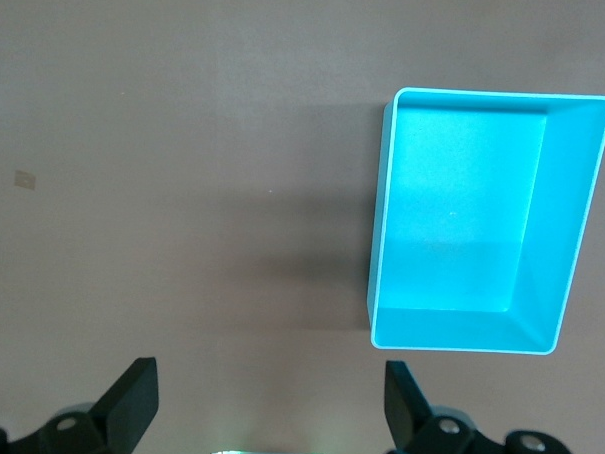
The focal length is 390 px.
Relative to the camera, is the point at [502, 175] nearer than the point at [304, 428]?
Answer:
yep
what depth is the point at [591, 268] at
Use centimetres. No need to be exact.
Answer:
57
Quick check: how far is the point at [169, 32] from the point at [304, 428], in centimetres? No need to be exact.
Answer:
64
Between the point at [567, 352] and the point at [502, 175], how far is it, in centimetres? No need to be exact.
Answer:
31
